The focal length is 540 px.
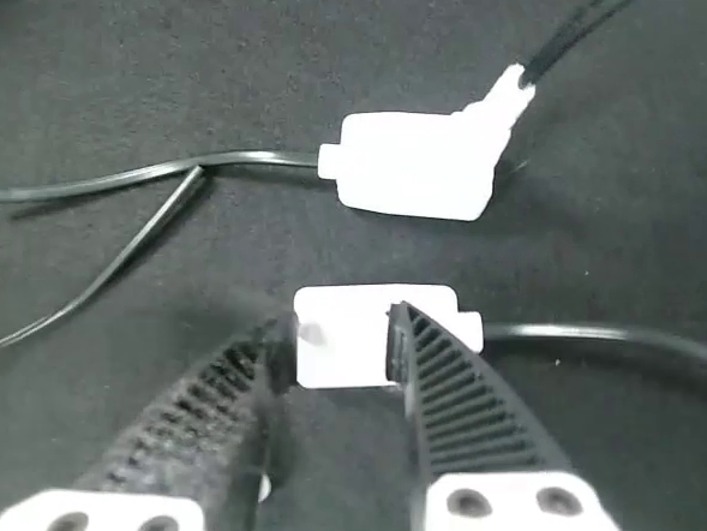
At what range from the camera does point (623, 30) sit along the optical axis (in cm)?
19.4

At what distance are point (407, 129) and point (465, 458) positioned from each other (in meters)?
0.11

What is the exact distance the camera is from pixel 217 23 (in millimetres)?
213

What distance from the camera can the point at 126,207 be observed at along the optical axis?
198mm

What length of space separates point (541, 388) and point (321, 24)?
152 mm

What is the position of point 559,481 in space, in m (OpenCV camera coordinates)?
(0.030, 0.031, 0.081)

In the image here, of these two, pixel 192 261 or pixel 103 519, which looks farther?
pixel 192 261

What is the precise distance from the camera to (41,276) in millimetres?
195

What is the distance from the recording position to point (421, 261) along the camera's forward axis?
0.18 meters

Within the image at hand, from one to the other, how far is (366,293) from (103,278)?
0.10 m

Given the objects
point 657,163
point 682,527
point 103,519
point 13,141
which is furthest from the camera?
point 13,141

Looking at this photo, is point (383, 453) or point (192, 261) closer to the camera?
point (383, 453)

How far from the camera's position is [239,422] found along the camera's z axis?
9.4 centimetres

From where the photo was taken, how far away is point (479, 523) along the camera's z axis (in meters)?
0.07

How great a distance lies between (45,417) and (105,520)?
0.13 metres

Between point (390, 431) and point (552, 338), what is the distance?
57 mm

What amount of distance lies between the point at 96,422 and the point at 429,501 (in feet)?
0.46

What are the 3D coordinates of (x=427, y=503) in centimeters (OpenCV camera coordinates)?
(1.0, 3.3, 7.7)

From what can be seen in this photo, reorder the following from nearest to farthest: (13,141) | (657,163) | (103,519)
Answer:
(103,519) → (657,163) → (13,141)

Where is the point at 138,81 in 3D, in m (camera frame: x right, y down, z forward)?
(-0.083, -0.072, 0.210)

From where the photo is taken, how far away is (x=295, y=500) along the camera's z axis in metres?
0.17

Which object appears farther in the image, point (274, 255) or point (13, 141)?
point (13, 141)

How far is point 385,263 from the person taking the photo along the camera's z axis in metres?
0.18
